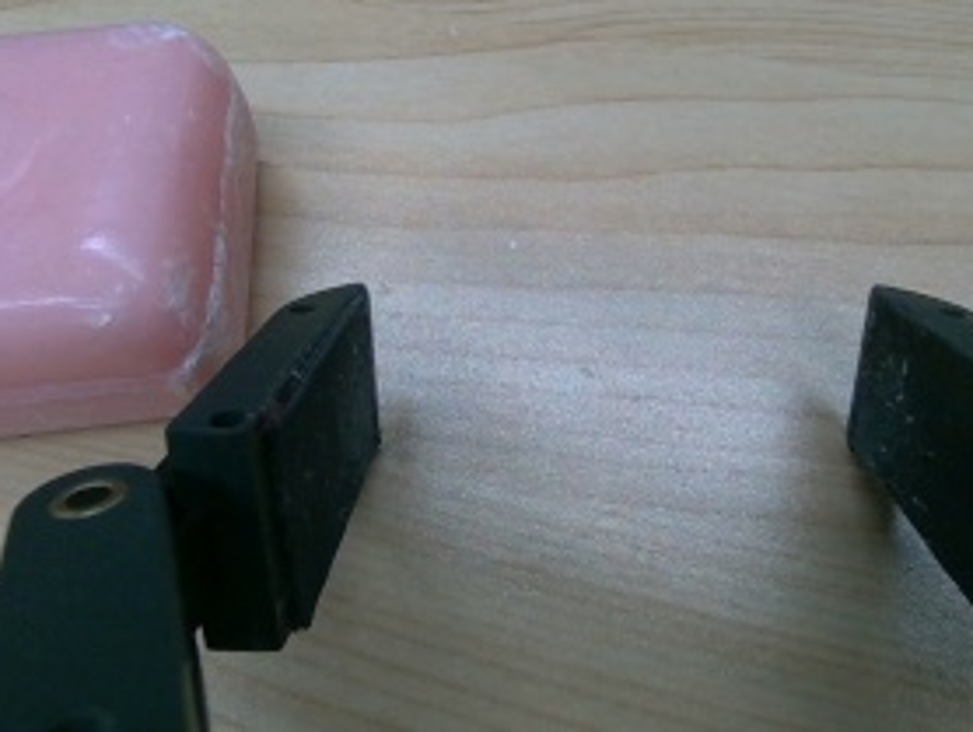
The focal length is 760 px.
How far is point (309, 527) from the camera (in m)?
0.070
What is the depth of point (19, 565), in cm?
5.3
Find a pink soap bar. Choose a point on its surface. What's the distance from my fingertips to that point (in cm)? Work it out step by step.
Where the fingertips would meet: pixel (611, 355), depth ≈ 11.2 cm
Pink soap bar: pixel (36, 159), depth ≈ 9.3 cm
Forward = object depth - fingertip depth = 9.3 - 11.2 = -1.9 cm
Right of the fingertips ≈ -7.2 cm
Down from the fingertips ≈ -2.5 cm
Distance = √(forward² + right² + down²) = √((-1.9)² + (-7.2)² + (-2.5)²) = 7.9 cm
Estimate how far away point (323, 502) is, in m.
0.074
